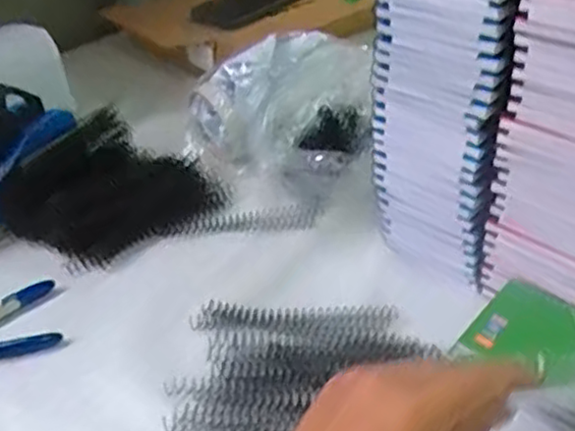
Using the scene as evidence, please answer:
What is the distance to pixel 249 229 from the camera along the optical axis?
0.65 metres

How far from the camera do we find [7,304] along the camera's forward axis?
0.58m

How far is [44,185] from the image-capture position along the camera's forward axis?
0.67 metres

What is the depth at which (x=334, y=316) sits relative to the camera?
54.4cm

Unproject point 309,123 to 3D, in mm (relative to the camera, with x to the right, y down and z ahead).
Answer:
(21, -90, 670)

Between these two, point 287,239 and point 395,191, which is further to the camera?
point 287,239

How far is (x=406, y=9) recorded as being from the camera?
472 millimetres

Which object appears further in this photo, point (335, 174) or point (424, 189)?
point (335, 174)

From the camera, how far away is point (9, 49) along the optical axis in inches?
29.19

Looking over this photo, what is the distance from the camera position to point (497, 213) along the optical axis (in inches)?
19.97

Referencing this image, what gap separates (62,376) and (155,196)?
0.21m

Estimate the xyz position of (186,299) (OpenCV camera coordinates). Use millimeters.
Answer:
(-82, 69, 573)

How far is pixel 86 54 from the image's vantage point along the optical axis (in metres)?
1.02

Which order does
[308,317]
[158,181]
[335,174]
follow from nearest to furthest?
[308,317] → [335,174] → [158,181]

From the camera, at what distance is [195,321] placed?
55.0 cm

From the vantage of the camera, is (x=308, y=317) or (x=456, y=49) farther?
(x=308, y=317)

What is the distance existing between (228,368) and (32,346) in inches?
6.23

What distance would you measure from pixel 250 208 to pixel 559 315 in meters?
0.30

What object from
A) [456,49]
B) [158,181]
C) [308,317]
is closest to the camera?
[456,49]

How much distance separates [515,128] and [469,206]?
78 mm

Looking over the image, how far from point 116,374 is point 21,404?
6.8 cm

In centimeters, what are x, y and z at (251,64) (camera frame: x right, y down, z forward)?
(-3.7, -15.6, 71.5)

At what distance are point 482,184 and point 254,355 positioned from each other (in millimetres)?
210
